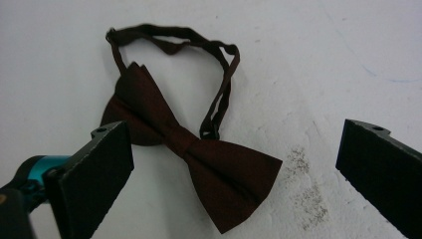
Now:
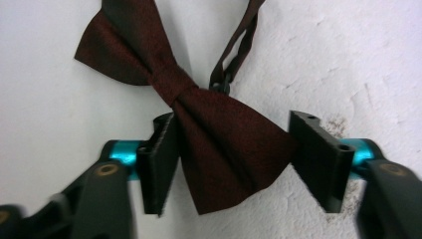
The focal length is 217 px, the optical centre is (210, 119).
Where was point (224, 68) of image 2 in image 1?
[211, 120]
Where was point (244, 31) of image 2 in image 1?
[221, 94]
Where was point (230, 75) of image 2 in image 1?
[216, 124]
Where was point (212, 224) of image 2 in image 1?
out of view
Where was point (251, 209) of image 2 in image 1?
[244, 227]
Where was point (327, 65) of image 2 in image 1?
[285, 110]
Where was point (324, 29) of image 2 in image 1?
[279, 86]
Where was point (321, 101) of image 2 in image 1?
[285, 136]
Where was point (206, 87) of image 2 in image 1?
[199, 134]
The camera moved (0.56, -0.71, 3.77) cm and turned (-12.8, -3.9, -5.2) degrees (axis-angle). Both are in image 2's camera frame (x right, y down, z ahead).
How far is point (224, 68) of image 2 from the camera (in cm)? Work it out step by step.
Same point in image 1: (211, 120)
Lens distortion: small
Corrected for the turn = (211, 120) rotated by (12.8, 3.9, 5.2) degrees = (228, 72)
Shift in x = 228 − 224 = 4 px, too small to triangulate
Depth by eye ≈ 11.7 cm
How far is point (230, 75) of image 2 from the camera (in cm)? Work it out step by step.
Same point in image 1: (216, 124)
Lens distortion: small
Corrected for the turn = (216, 124) rotated by (12.8, 3.9, 5.2) degrees = (233, 76)
Shift in x = 233 − 230 = 3 px, too small to triangulate
Depth by eye ≈ 11.5 cm
